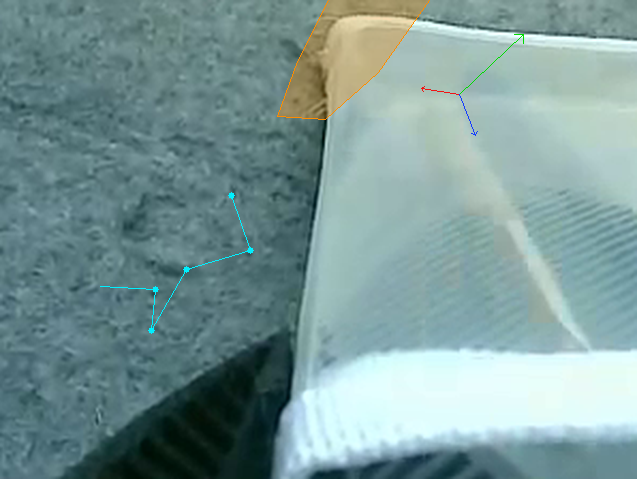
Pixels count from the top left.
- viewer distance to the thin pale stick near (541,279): 25.9 cm.
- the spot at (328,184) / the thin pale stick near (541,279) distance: 6.6 cm.
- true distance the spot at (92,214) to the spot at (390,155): 9.0 cm.
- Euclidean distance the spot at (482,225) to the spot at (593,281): 3.3 cm.
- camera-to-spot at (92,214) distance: 28.6 cm.
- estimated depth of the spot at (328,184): 27.9 cm.
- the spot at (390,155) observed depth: 27.4 cm.
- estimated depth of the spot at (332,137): 28.4 cm.
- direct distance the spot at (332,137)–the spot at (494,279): 6.5 cm.
